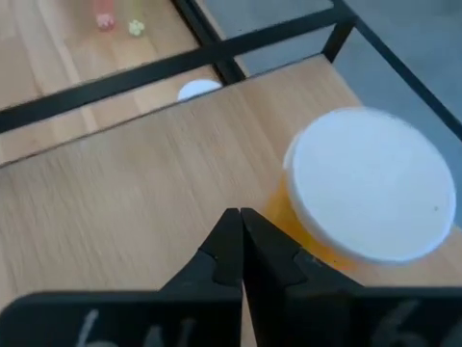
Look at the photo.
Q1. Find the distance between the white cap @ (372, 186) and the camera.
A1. About 87 mm.

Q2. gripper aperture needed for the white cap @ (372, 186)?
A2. The white cap @ (372, 186): about 48 mm.

